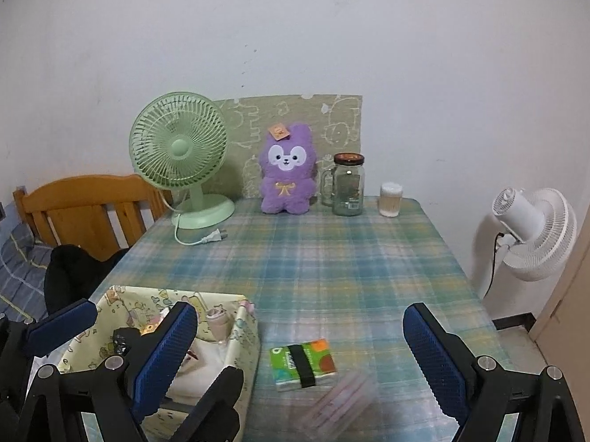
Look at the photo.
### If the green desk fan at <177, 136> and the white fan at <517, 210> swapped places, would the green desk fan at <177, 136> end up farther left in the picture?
no

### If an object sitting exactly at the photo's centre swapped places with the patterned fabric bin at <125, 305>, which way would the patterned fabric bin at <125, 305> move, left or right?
right

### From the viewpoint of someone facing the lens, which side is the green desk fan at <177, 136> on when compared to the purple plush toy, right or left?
right

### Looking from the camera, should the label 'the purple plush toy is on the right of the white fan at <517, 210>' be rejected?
yes

